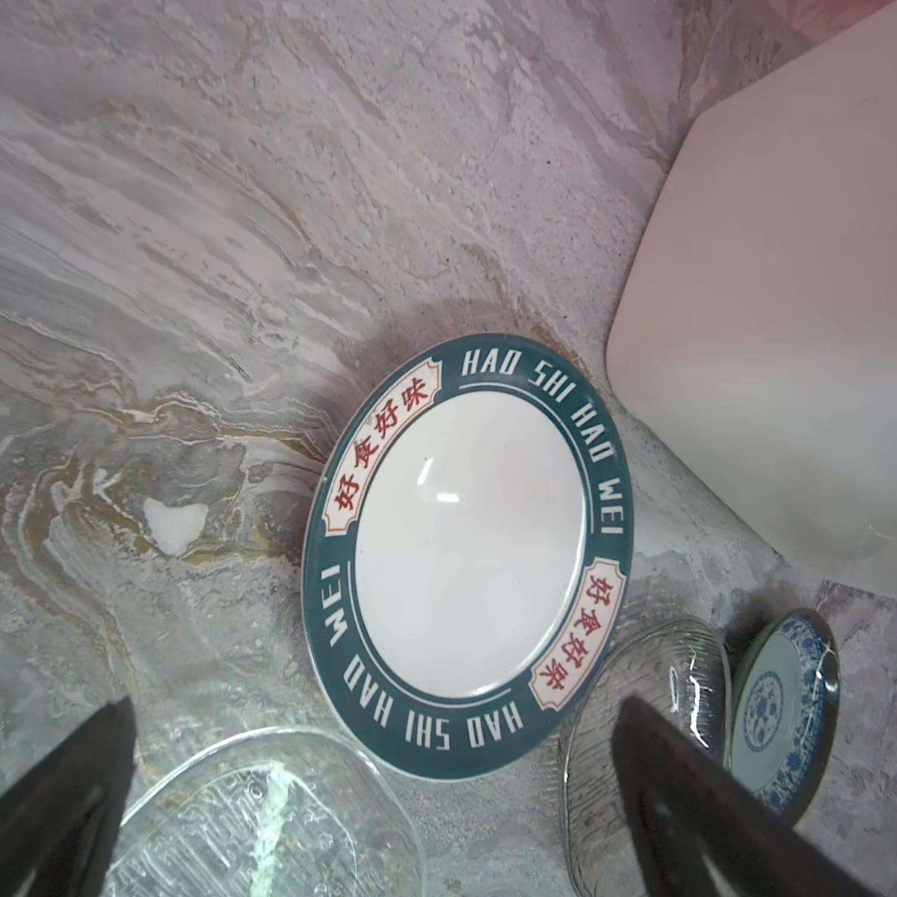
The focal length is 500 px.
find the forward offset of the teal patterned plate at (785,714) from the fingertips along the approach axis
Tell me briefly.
Approximately 19.0 centimetres.
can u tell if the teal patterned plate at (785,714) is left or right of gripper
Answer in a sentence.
For the teal patterned plate at (785,714), it's right.
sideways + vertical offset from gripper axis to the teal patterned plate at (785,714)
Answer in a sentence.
You'd move 31.2 centimetres right and 25.7 centimetres down.
